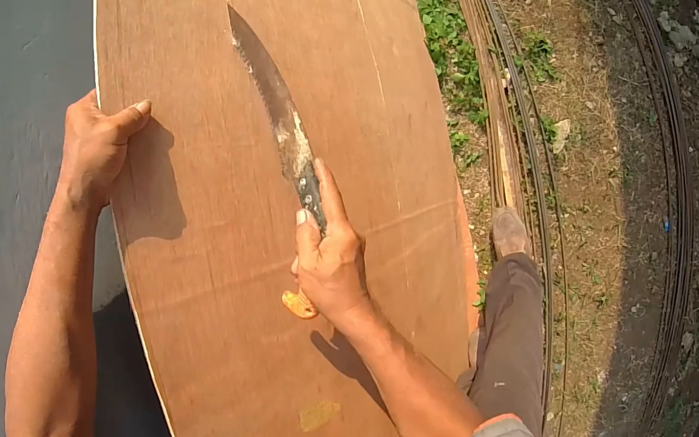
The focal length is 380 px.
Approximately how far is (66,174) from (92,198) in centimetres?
3.4

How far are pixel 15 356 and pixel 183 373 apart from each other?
0.190 m

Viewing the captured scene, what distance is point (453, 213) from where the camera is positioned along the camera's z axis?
1101 mm

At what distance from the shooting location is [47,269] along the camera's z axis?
0.764 ft

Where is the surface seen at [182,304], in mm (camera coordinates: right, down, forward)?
(-177, 95, 367)

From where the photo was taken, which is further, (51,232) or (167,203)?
(167,203)

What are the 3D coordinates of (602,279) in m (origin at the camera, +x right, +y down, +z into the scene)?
(0.841, 0.192, 1.006)

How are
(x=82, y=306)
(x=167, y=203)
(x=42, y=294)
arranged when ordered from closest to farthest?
(x=42, y=294) → (x=82, y=306) → (x=167, y=203)

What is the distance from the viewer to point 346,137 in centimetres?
65.2

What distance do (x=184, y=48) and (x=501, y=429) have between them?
21.31 inches

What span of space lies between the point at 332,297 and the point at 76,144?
0.284m

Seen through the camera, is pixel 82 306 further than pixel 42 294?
Yes

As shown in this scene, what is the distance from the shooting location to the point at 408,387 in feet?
1.172

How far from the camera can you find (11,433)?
0.170 meters

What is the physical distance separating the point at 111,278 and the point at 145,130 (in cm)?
17.5

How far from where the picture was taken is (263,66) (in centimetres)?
42.5

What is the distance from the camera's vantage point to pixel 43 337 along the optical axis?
0.214 metres

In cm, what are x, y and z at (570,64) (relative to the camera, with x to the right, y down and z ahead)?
(71.4, -45.5, 94.7)

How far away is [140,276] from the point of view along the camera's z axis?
0.328m

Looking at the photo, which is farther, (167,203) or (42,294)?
(167,203)

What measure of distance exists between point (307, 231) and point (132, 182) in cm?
18.8

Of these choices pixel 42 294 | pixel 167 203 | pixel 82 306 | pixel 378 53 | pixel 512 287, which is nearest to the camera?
pixel 42 294

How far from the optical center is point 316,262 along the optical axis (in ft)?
1.211
